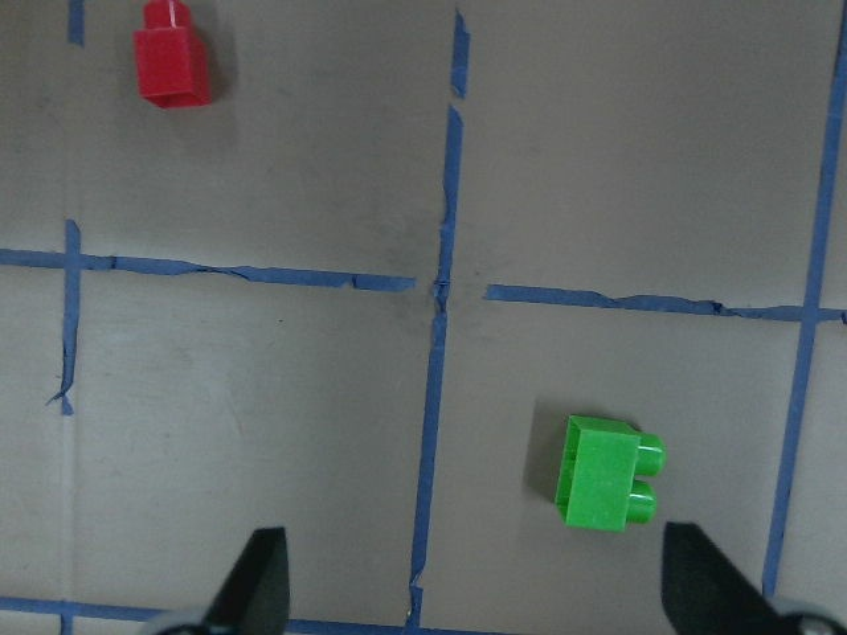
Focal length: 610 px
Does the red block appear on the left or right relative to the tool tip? It's left for the red block.
